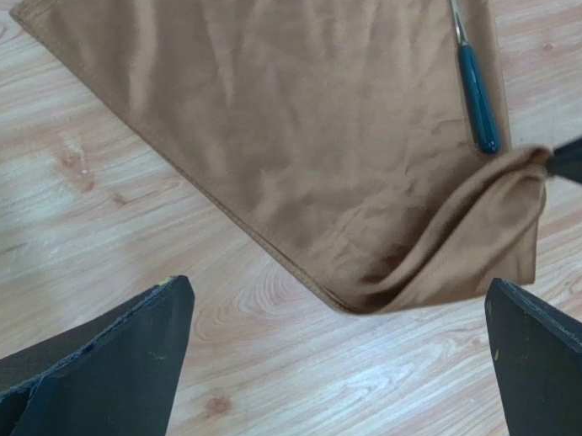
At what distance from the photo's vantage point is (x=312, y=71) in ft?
1.261

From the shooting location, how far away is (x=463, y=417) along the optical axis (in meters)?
0.378

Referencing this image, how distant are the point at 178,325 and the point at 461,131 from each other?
320 millimetres

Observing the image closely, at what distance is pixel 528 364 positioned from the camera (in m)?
0.112

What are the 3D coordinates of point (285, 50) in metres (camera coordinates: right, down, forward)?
(-0.003, -0.116, 0.382)

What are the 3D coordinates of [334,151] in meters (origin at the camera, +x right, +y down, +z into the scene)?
(0.031, -0.046, 0.380)

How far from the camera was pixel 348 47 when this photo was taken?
39.2 cm

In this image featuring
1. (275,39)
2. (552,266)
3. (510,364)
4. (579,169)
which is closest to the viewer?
(510,364)

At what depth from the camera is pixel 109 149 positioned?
0.351 meters

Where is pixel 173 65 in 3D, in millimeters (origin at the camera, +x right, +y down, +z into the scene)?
(-76, -100, 365)

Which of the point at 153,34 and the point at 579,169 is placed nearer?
the point at 579,169

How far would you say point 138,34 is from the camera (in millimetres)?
363

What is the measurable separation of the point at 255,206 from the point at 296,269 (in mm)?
50

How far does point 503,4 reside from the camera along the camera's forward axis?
426 millimetres

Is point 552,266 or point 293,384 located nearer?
point 293,384

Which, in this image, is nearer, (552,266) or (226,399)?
(226,399)

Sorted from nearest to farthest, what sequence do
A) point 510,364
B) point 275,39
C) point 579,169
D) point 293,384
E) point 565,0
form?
point 510,364 < point 579,169 < point 293,384 < point 275,39 < point 565,0

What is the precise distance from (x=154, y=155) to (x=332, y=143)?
118mm

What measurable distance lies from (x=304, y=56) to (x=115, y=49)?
0.405 feet

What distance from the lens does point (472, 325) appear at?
38.8 centimetres

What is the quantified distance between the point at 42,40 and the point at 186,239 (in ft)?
0.493

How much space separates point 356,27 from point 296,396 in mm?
261

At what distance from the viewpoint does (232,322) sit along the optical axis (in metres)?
0.353
